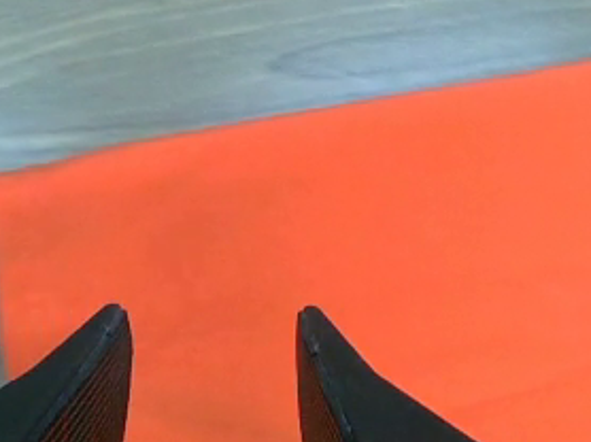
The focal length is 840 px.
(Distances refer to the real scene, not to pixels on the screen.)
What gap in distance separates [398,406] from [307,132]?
0.164 m

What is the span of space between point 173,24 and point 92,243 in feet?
0.233

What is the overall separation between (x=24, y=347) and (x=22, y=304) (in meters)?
0.012

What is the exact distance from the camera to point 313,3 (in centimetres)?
26.3

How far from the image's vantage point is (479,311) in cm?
27.3

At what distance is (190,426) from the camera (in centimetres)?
24.8

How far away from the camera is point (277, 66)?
0.259m

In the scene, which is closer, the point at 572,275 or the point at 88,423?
the point at 88,423

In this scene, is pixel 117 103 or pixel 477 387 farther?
pixel 477 387

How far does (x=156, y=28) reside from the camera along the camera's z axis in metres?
0.249

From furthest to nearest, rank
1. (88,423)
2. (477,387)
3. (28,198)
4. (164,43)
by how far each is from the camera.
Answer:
(477,387) > (164,43) > (28,198) > (88,423)

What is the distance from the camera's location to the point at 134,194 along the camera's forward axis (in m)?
0.236

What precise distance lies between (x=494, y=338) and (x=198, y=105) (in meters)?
0.121

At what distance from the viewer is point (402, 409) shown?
97 millimetres

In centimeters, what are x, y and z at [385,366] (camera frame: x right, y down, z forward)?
(2.8, 4.6, 26.4)

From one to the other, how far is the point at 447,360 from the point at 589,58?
11.4 cm

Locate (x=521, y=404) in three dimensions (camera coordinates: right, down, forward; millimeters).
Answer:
(74, 60, 277)

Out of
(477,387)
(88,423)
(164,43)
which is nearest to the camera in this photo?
(88,423)

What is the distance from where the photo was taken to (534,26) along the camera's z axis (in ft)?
0.931

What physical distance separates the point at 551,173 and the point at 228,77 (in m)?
0.111

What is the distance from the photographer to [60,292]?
0.757 ft

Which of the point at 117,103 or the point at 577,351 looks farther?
the point at 577,351

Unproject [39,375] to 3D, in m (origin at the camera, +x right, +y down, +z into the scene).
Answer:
(-0.033, 0.020, 0.106)
